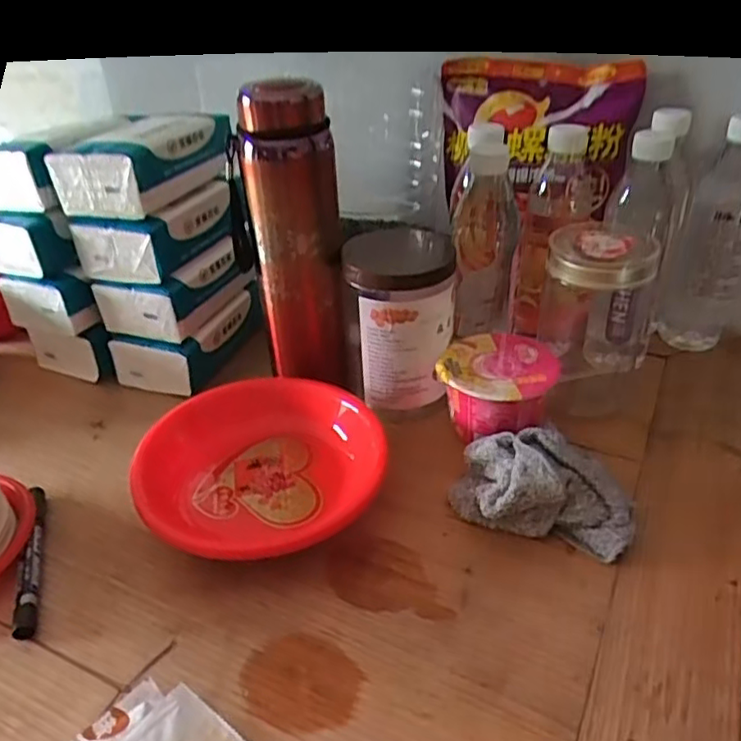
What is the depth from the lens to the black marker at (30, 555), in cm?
47.9
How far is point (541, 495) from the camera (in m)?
0.467
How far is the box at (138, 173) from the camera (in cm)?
60.5
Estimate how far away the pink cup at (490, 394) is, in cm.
56.7
